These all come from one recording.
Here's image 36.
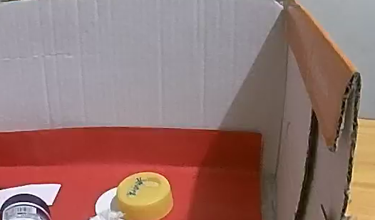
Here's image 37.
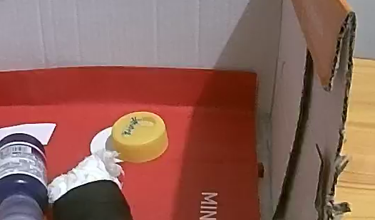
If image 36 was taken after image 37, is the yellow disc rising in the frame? No
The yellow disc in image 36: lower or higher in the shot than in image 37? Lower
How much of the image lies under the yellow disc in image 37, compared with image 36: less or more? More
